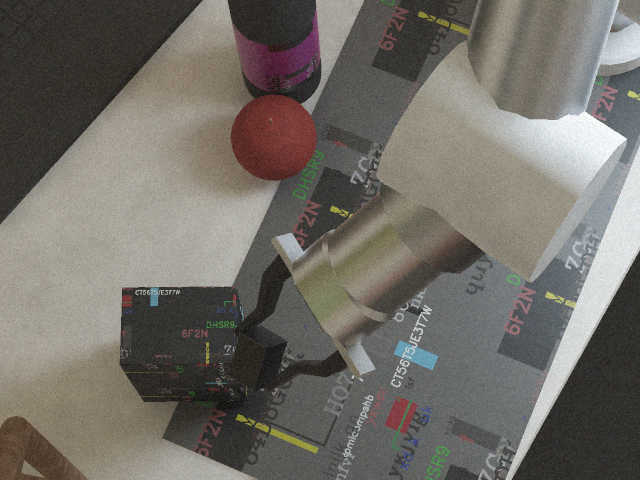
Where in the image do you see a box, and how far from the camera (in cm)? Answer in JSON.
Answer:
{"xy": [181, 342], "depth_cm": 139.0}

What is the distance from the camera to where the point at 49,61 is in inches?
63.83

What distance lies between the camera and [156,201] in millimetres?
1588

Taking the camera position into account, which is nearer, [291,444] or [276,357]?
[276,357]

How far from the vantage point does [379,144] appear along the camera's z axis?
1596 mm

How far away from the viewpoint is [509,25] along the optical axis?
1030mm

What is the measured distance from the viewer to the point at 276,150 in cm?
152.6

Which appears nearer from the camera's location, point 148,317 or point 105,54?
point 148,317

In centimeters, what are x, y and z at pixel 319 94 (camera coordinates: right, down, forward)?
(0.0, -13.9, 161.5)

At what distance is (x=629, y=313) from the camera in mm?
2293

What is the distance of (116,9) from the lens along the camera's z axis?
5.364 ft

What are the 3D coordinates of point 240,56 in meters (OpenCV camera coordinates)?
(-0.073, -0.168, 1.542)

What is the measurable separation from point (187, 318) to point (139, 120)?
0.29 meters

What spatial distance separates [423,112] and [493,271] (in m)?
0.54

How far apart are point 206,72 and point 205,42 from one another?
0.103 ft

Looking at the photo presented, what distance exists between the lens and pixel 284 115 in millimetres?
1531

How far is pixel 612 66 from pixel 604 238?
0.16m
